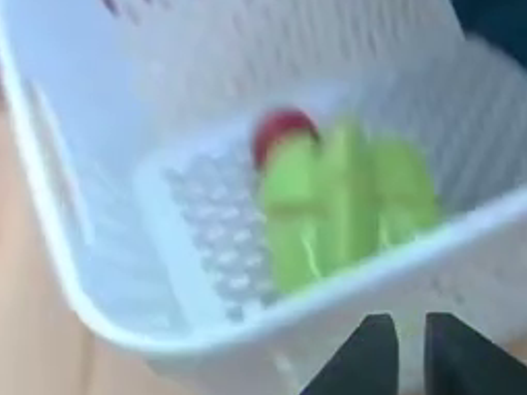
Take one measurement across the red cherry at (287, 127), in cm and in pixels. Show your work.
Actual size ≈ 2.3 cm
Edge pixels: (252, 147), (308, 116)
Size in pixels = √((308 − 252)² + (147 − 116)²) = 64 px
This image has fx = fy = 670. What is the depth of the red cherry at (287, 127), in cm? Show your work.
Depth = focal length × actual size / size in pixels = 670 × 2.3 / 64 = 24.1 cm
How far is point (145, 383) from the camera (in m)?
0.201
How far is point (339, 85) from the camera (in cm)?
26.3
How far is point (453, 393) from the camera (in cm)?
8.1
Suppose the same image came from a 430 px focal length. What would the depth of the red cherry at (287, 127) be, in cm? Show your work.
Depth = focal length × actual size / size in pixels = 430 × 2.3 / 64 = 15.5 cm
